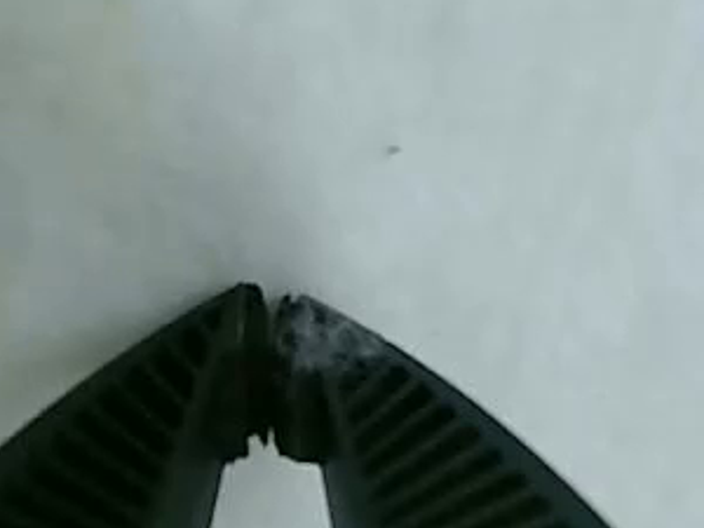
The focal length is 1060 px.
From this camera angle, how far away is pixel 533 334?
153 millimetres

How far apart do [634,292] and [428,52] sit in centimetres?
4.8

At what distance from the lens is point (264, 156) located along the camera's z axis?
134 mm

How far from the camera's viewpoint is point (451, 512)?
9.4 centimetres

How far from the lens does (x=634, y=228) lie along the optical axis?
15.0cm

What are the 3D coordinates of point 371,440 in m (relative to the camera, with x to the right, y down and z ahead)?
(0.002, 0.017, 0.103)

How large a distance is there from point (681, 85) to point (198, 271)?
0.070m

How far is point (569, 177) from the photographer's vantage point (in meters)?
0.145

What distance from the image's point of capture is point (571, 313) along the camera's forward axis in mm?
152

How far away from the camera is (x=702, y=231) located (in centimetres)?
15.2

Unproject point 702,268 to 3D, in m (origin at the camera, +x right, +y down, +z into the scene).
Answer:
(0.051, 0.001, 0.155)

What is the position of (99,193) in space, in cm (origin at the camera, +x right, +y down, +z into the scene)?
(-3.1, -0.9, 13.0)

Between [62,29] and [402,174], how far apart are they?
4.6cm

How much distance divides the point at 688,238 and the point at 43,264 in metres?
0.089

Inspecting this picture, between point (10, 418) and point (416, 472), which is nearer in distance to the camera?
point (416, 472)

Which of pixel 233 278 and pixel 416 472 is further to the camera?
pixel 233 278

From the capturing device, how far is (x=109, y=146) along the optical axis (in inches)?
5.05

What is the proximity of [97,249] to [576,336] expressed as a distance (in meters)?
0.070

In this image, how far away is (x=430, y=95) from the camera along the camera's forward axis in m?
0.136
